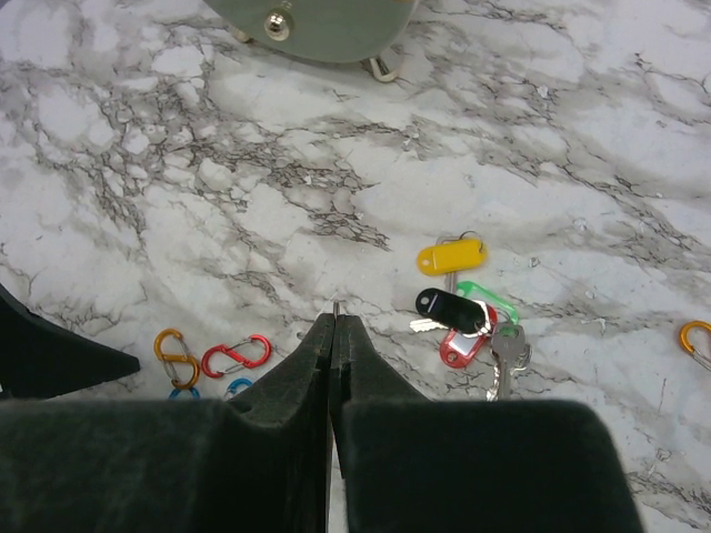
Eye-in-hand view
xyz of the clip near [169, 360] relative to the camera, in cm, axes x right, y down, z forward. (-13.7, 6.7, 31.7)
Determine the vector, in cm, from the camera's origin to the red carabiner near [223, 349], with components along x right, y down, z forward. (-9.6, 5.8, 31.3)
Provide the 3D position vector of the bare silver key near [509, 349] in the camera's frame, axes x right, y down, z forward, in cm. (9.7, 5.2, 28.0)
